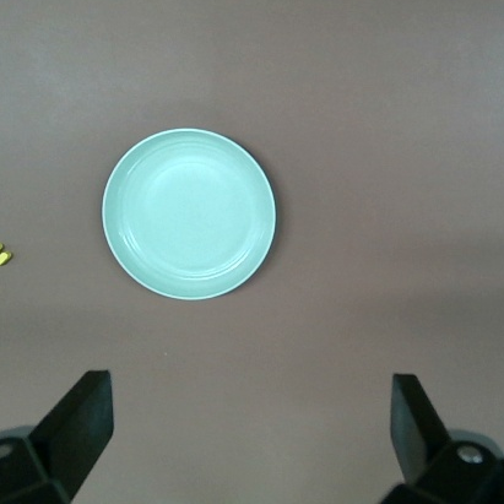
Tell me whether the mint-green plate near <188, 204> is left or right of the end effector.
[A] left [B] right
Answer: [A] left
how far is the mint-green plate near <188, 204> in front of gripper along the direction its pointing
[A] 885 mm [B] 404 mm
Answer: [B] 404 mm
Report the mint-green plate near <188, 204>'s offset above or below the gripper's aim line in the gripper's frame.
[A] up: 22 mm [B] down: 22 mm
Answer: [A] up: 22 mm
